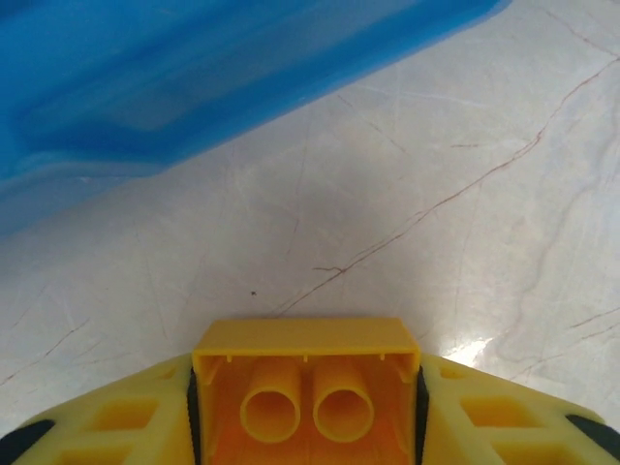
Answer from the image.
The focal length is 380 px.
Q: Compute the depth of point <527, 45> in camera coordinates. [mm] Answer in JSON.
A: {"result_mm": 92}
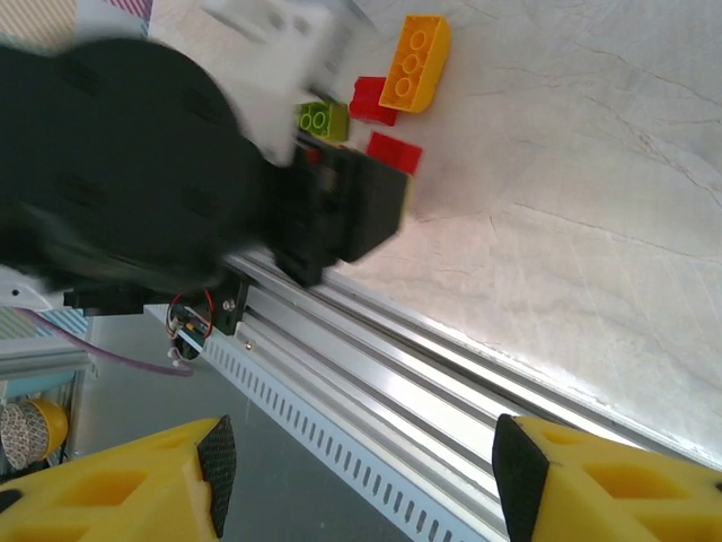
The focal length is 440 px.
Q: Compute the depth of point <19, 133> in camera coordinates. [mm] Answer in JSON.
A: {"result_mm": 93}
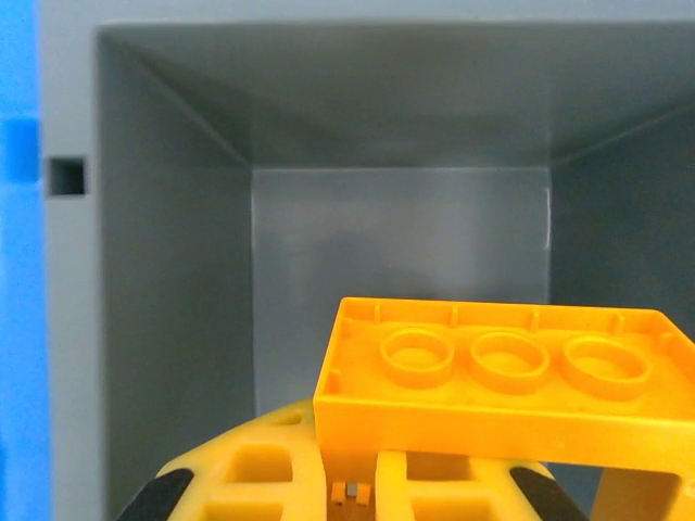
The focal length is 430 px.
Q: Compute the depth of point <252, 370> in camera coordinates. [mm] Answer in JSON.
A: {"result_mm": 183}
